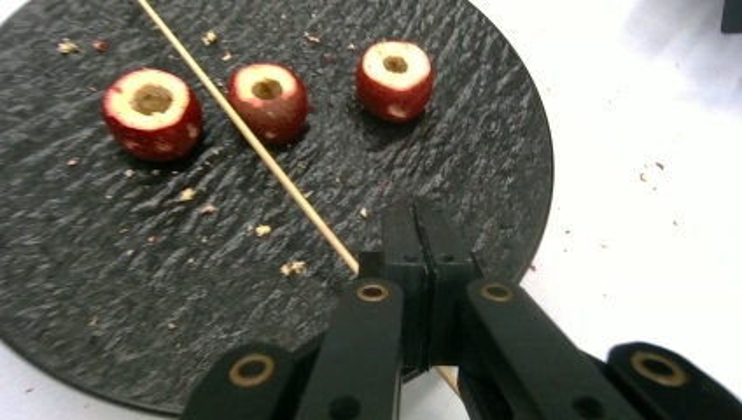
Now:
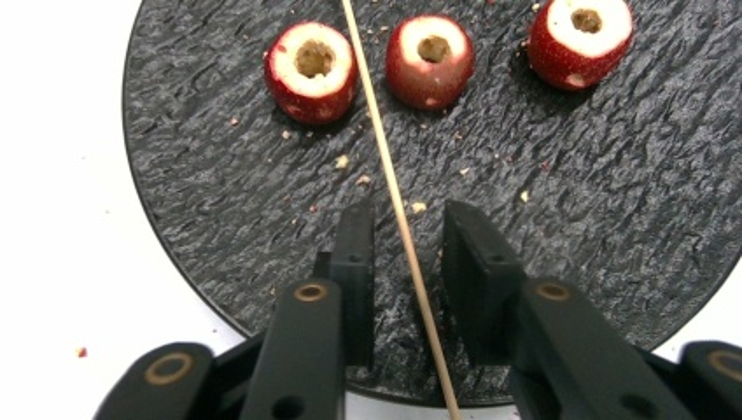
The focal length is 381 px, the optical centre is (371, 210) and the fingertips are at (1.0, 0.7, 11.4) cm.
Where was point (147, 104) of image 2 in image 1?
out of view
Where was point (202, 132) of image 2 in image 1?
[32, 173]
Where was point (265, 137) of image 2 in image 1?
[106, 176]
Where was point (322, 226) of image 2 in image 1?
[162, 255]
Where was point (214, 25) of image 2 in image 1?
[58, 78]
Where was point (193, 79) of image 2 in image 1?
[27, 125]
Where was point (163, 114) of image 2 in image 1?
out of view
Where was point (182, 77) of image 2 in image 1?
[15, 123]
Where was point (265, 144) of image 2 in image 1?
[105, 183]
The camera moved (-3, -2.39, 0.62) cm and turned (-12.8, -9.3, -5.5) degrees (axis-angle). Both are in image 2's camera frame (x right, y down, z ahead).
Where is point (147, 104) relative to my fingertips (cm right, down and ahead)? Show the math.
In image 1: out of view, so can't triangulate
Depth ≈ 12.1 cm
Right of the camera = (x - centre x) × depth / focal length = (147 - 371) × 12.1 / 381 = -7.1 cm
Down from the camera = (y - centre y) × depth / focal length = (104 - 210) × 12.1 / 381 = -3.4 cm
From the fingertips = (right, down, depth) - fingertips = (-7.1, -3.4, 12.1) - (1.0, 0.7, 11.4) = (-8.1, -4.1, 0.7) cm
Would closing now pinch that exact spot? no
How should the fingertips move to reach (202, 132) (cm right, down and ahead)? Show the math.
In image 1: (32, 173)
Lens distortion: small
With the camera's turn undone = (32, 173) rotated by (12.8, 9.3, 5.5) degrees = (124, 65)
Shift in x = 124 - 202 = -78 px
Pixels from centre = 124 - 371 = -247 px
Depth = (focal length × move right - pixels from centre × move ahead) / shift = (381 × (-3) - (-247) × 0.62) / (-78) = (-1143 - (-153.14)) / (-78) = -989.86 / (-78) = 12.7 cm
Right of the camera = (x - centre x) × depth / focal length = (202 - 371) × 12.7 / 381 = -5.6 cm
Down from the camera = (y - centre y) × depth / focal length = (132 - 210) × 12.7 / 381 = -2.6 cm
From the fingertips = (right, down, depth) - fingertips = (-5.6, -2.6, 12.7) - (1.0, 0.7, 11.4) = (-6.6, -3.3, 1.3) cm
Would closing now pinch that exact spot? no
